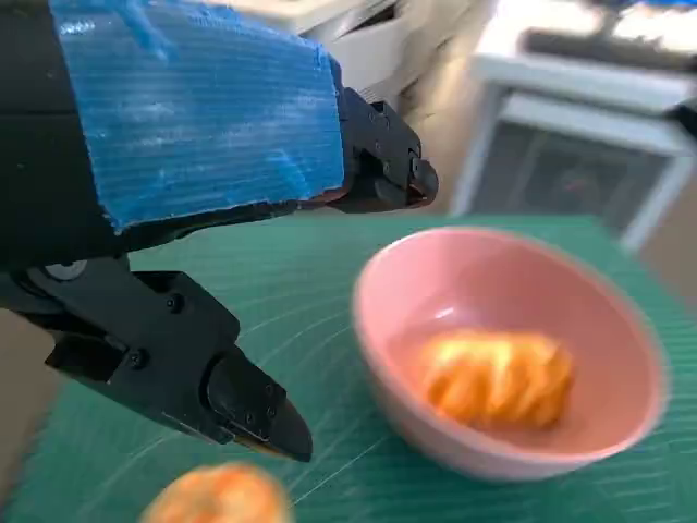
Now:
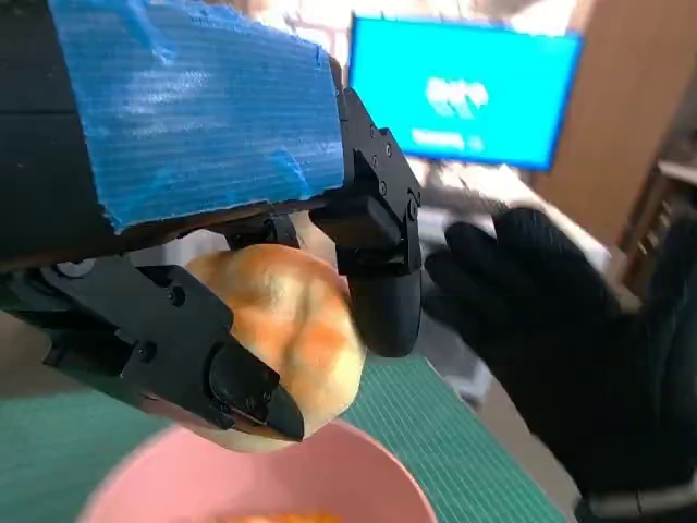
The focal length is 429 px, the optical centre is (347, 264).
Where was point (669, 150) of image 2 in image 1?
out of view
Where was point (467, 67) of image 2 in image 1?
out of view
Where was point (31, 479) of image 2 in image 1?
[279, 268]
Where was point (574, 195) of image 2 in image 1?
out of view
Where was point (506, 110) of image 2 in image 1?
out of view
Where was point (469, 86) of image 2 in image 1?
out of view
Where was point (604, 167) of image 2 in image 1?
out of view
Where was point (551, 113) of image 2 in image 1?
out of view
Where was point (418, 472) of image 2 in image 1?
hidden
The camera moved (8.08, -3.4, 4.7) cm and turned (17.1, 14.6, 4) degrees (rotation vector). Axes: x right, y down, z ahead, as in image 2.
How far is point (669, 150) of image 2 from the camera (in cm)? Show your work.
Match in image 1: out of view, so can't triangulate
Depth: about 263.3 cm
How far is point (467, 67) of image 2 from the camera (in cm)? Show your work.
Match in image 1: out of view, so can't triangulate
Depth: about 106.1 cm
